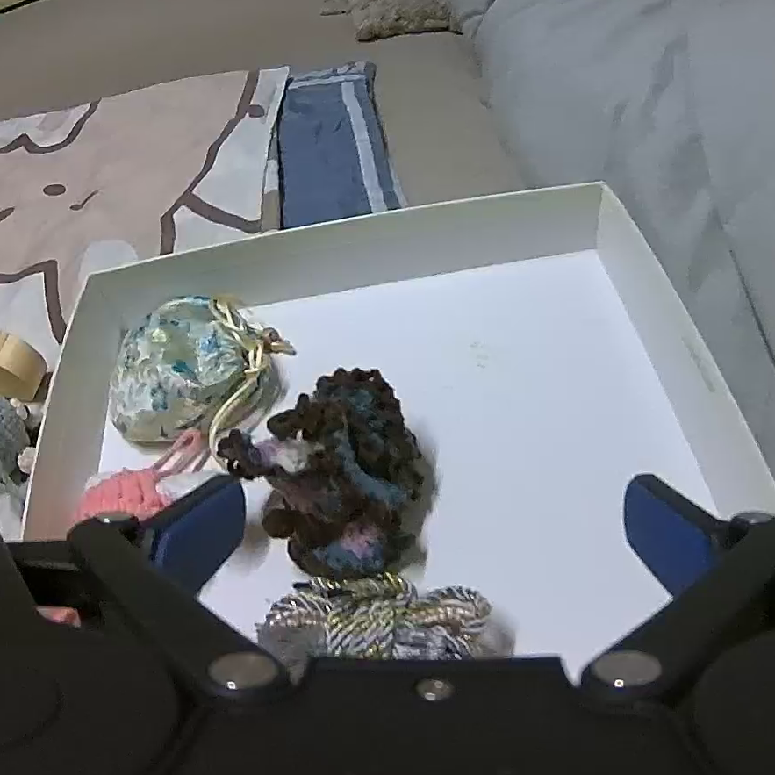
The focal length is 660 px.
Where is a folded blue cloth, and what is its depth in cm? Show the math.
Location: (331, 143)
Opposite edges: (277, 155), (384, 134)
Apparent span = √((384 − 277)² + (155 − 134)²) = 109 px
Actual span ≈ 8.7 cm
Depth = focal length × actual span / apparent span = 660 × 8.7 / 109 = 52.7 cm
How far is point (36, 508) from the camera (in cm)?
24.6
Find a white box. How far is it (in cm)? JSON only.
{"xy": [682, 319], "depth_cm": 29.5}
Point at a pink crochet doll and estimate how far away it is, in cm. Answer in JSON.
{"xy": [129, 490], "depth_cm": 24.8}
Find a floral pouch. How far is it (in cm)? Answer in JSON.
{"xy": [182, 362], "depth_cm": 31.6}
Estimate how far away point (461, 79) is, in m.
0.61
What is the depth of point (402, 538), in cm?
26.1
